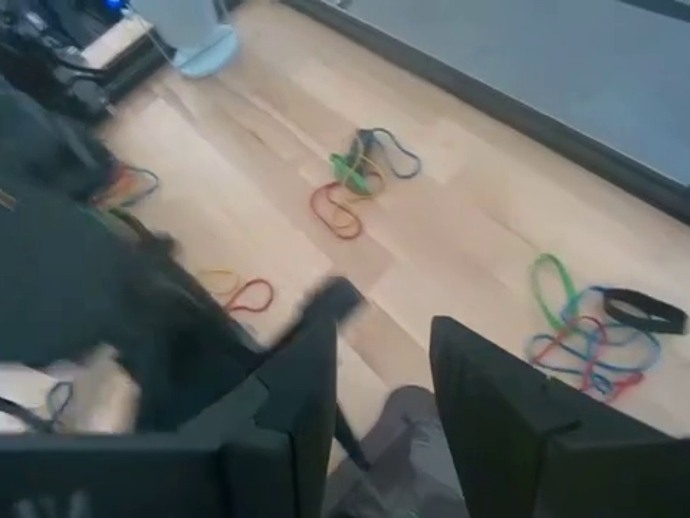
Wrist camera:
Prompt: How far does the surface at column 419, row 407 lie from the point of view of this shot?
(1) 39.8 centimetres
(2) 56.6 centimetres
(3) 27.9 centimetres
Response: 1

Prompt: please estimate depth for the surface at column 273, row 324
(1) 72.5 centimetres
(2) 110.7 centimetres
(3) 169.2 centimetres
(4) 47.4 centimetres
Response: 4

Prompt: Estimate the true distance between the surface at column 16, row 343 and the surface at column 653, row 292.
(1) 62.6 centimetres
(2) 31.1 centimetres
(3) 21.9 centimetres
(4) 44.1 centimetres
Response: 4

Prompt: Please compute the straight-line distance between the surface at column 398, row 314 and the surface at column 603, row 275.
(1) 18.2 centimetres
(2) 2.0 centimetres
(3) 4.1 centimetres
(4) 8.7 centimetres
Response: 1

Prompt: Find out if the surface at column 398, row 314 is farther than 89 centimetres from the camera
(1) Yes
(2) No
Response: 2

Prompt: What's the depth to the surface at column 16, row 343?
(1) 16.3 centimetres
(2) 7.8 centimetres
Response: 1

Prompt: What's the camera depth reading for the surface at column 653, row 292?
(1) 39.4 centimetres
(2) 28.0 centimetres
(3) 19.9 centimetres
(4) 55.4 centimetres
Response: 1

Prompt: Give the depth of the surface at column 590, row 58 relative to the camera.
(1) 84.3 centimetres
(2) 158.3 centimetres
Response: 2

